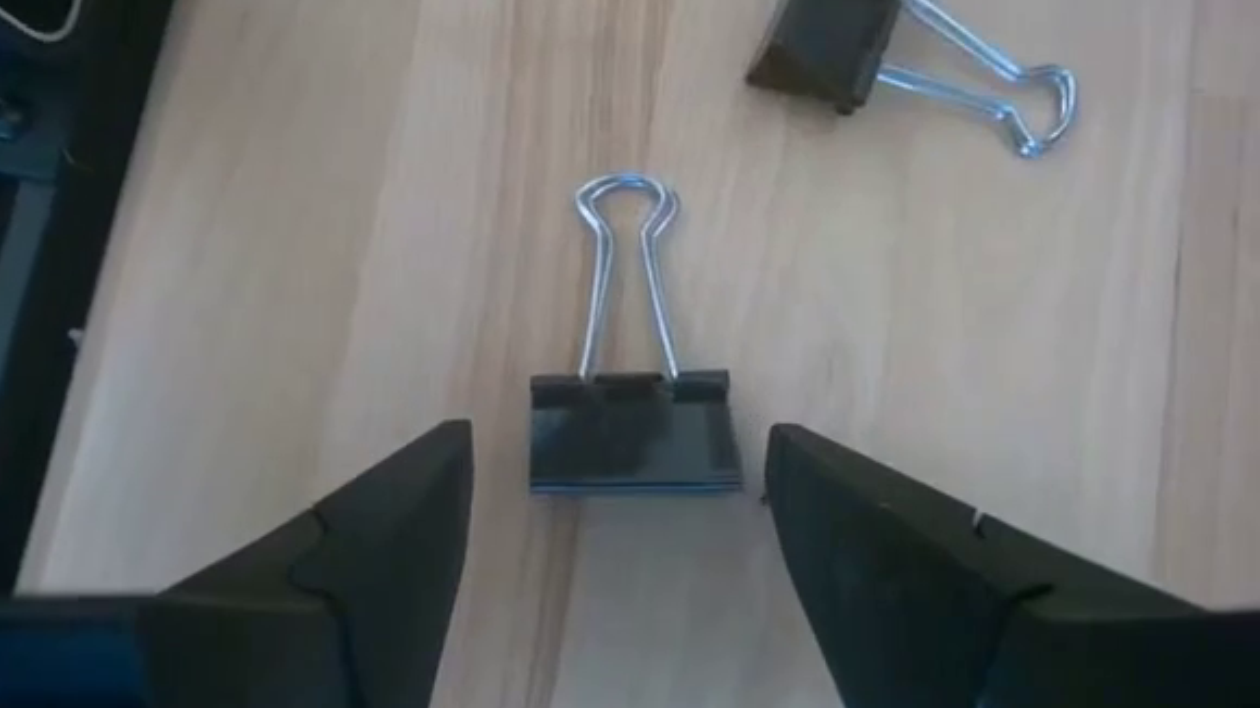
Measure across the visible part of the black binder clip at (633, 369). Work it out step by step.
Physical size ~ 5.6 cm
Edges: (631, 174), (635, 489)
Apparent size = sqrt((635 - 631)**2 + (489 - 174)**2) = 315 px
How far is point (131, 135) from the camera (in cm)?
13.5
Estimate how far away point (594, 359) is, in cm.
12.4
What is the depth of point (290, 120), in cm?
13.3
